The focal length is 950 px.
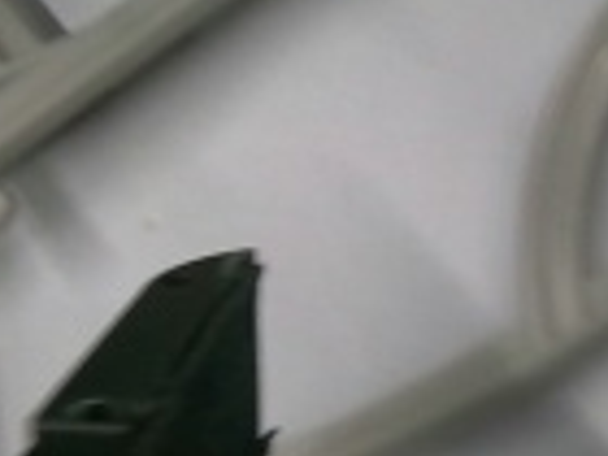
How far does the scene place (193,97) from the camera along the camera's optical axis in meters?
0.182

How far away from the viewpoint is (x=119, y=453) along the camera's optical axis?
67 mm

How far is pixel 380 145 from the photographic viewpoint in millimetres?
168

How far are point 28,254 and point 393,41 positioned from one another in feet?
0.251

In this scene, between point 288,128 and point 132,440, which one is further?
point 288,128

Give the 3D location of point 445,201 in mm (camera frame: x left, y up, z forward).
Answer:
(-24, 4, 160)

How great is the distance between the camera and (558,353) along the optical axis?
0.144 m

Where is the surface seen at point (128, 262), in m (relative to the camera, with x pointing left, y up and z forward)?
(0.030, -0.006, 0.172)

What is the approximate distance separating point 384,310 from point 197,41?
0.068 m

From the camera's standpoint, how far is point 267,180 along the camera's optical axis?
17.1cm

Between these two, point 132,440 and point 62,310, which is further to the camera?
point 62,310

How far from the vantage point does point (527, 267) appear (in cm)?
15.1

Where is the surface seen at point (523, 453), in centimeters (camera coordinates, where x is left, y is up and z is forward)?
(-3.3, -3.4, 14.0)

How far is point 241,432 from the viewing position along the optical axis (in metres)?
0.089

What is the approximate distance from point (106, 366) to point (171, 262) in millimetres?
92

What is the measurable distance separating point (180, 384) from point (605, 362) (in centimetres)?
8.8

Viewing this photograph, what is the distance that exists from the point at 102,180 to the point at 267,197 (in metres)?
0.032

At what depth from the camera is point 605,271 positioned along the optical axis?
0.483 feet

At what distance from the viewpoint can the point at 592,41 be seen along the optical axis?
165mm
